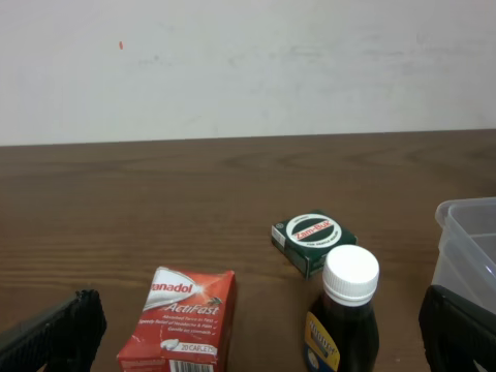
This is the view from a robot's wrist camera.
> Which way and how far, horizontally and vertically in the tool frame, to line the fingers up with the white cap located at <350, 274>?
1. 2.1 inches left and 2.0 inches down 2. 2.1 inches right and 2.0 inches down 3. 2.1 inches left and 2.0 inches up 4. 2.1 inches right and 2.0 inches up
2
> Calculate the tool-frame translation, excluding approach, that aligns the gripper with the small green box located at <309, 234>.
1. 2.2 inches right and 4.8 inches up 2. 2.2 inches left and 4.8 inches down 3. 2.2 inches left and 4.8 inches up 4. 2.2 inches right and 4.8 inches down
4
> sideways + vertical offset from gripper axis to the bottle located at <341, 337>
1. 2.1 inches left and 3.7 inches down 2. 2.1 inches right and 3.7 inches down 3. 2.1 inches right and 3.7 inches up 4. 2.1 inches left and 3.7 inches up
2
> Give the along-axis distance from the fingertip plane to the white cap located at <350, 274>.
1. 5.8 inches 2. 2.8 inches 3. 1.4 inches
2
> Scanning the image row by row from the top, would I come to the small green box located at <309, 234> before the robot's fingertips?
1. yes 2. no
1
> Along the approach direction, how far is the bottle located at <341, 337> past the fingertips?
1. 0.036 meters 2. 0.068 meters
2
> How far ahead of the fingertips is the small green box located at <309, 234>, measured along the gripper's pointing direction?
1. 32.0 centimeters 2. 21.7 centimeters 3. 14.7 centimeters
2
